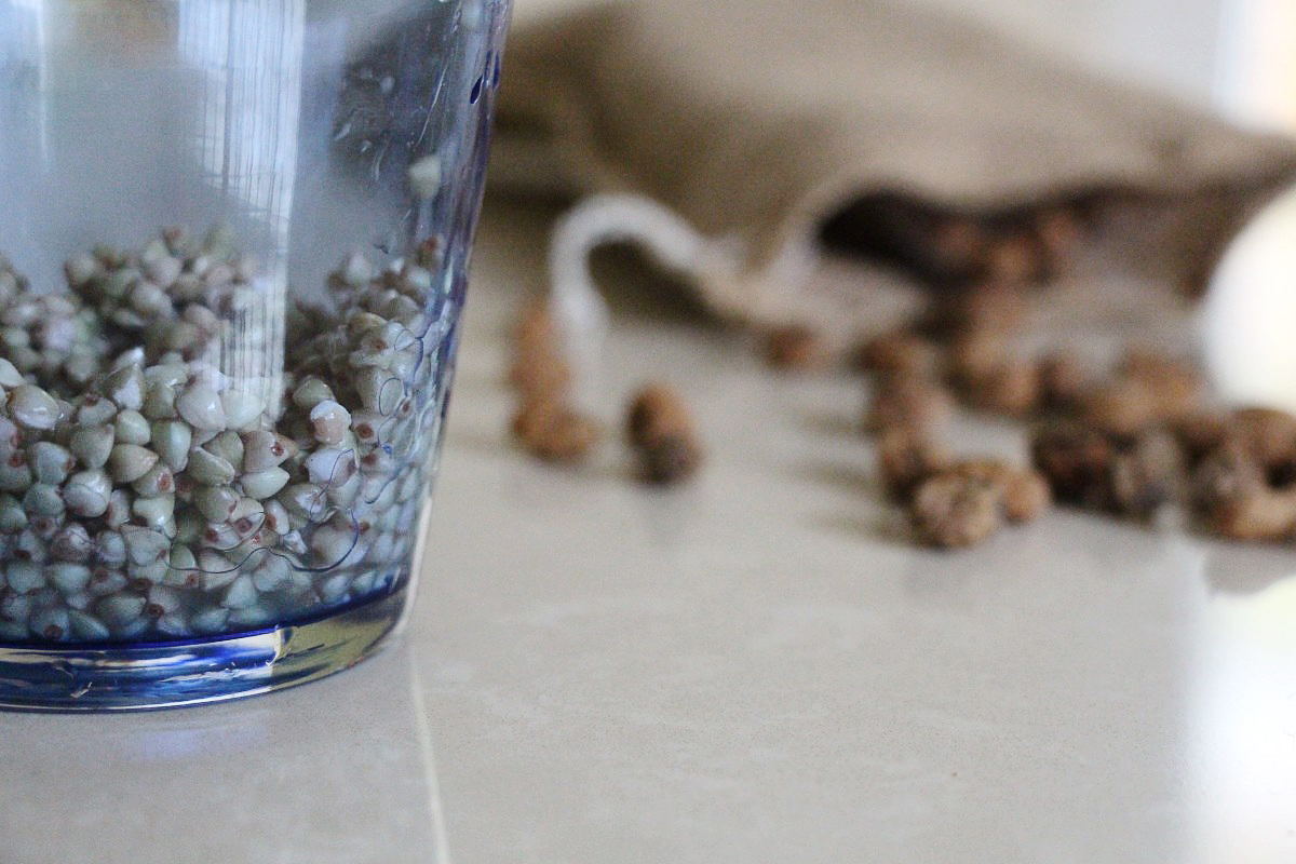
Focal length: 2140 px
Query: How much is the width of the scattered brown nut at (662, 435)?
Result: Best guess: 0.8 cm.
